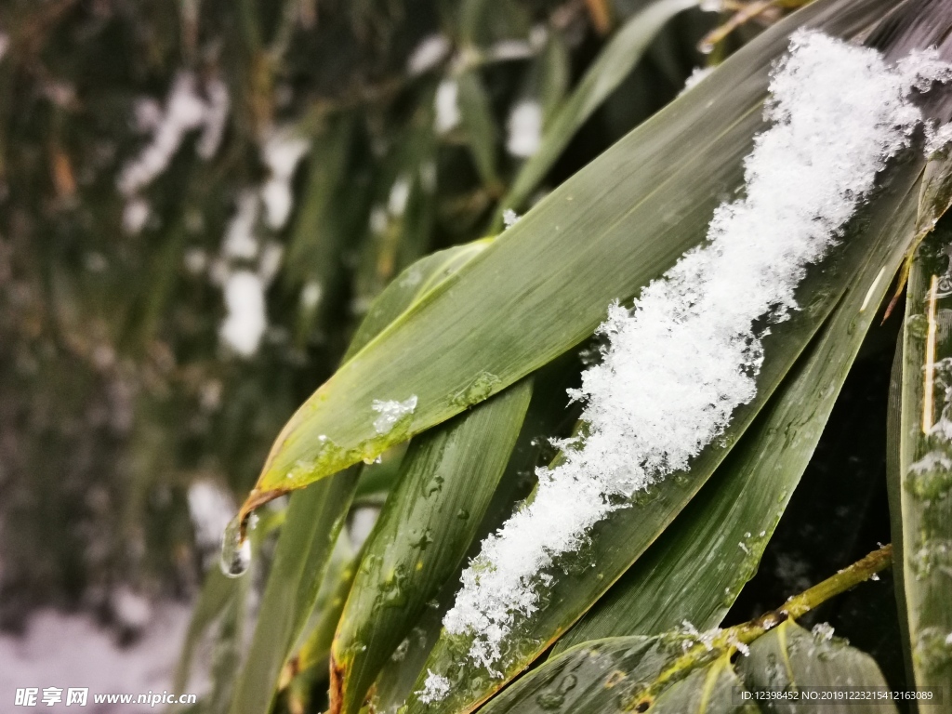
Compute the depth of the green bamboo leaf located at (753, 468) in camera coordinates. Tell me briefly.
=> Maybe 3.8 inches.
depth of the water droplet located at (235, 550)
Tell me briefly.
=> About 4.3 inches.
